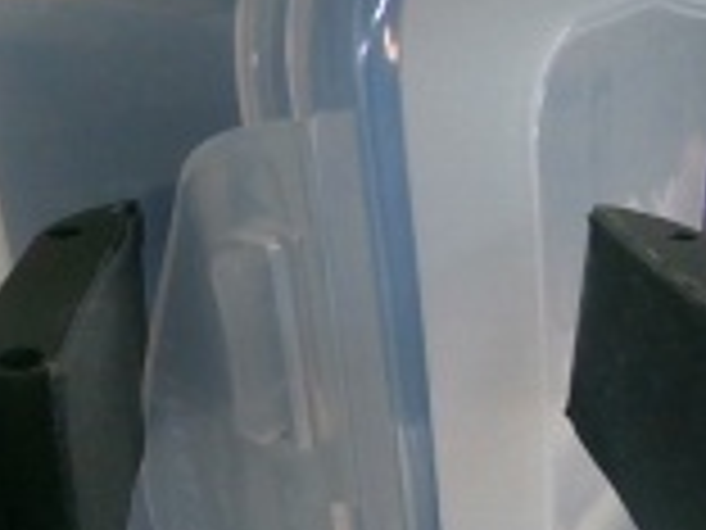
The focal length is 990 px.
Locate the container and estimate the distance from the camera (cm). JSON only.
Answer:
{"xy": [495, 187], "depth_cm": 10.2}

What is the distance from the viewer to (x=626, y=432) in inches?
3.78

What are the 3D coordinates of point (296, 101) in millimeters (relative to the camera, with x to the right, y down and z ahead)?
(-5, -13, 82)

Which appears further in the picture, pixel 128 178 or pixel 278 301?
pixel 128 178

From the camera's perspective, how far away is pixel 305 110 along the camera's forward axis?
8.2cm

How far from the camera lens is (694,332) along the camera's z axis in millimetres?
85

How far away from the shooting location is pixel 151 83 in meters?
0.103

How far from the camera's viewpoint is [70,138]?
0.114m

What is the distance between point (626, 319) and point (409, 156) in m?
0.027

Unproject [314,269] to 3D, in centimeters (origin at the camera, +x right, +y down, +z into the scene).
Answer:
(-0.3, 0.0, 8.5)

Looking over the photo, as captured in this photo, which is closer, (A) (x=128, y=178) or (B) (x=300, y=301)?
(B) (x=300, y=301)

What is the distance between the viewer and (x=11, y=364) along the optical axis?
0.076m

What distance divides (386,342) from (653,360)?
25 millimetres

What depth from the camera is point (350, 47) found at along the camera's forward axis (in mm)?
81

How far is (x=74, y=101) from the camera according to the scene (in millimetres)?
112
